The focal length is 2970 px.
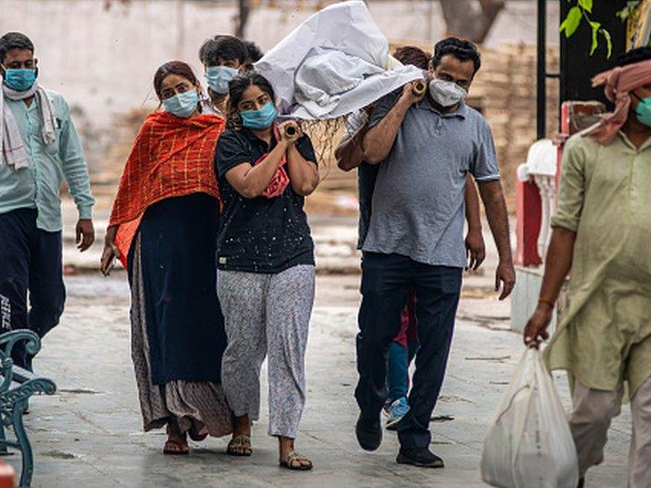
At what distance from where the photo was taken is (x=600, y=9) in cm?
2021

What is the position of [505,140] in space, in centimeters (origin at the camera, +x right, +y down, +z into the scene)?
(257, -148, 4230)

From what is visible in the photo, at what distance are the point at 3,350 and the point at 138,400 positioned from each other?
3.33m

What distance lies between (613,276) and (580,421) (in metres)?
0.52

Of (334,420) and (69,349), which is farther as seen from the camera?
(69,349)

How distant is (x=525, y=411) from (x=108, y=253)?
345 cm

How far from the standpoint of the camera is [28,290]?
14855 millimetres

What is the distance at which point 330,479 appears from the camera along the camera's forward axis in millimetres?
11978

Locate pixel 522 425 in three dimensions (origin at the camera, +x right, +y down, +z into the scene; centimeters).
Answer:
(66, 61, 998)

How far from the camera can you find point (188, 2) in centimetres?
4498

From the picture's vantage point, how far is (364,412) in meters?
12.5

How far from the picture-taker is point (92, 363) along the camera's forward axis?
17.7 metres

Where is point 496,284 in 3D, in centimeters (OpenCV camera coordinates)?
(71, 17, 1239)

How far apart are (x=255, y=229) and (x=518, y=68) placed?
30.6 m

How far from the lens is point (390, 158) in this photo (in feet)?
40.6

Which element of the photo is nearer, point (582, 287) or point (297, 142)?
point (582, 287)

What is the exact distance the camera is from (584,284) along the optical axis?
1019 cm

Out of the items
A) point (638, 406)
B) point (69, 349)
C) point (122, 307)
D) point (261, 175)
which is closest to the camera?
point (638, 406)

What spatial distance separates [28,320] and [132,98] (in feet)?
99.6

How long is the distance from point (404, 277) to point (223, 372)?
0.88m

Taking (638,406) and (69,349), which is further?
(69,349)

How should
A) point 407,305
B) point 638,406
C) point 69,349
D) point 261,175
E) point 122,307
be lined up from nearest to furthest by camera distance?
point 638,406
point 261,175
point 407,305
point 69,349
point 122,307

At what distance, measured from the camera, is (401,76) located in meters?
12.2
